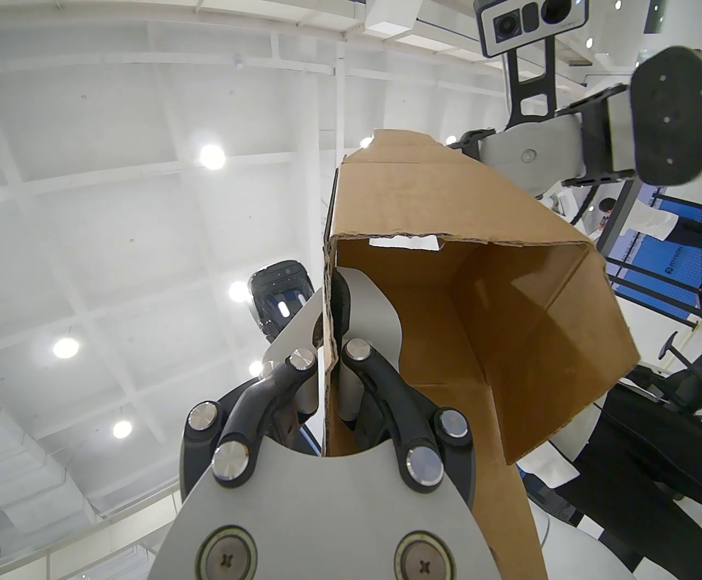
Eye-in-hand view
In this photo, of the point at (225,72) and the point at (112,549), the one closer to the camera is the point at (225,72).
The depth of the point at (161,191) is 2.9 metres.
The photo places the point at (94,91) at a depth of 2.4 metres.
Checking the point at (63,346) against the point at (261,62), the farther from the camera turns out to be the point at (63,346).
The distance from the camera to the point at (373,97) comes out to 3.1 metres.
